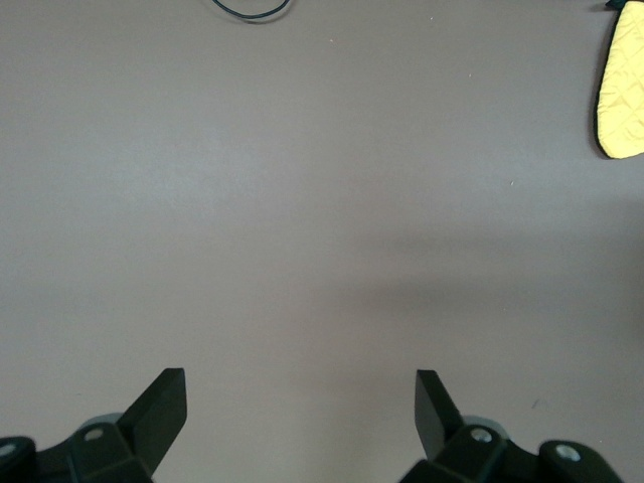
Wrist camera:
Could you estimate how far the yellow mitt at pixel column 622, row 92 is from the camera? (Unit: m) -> 0.59 m, roughly.
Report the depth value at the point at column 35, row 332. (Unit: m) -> Around 0.62 m.
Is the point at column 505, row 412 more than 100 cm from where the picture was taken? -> no
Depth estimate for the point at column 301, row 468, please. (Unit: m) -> About 0.67 m.
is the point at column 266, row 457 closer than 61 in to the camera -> yes
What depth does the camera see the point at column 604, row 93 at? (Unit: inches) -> Depth: 23 in.
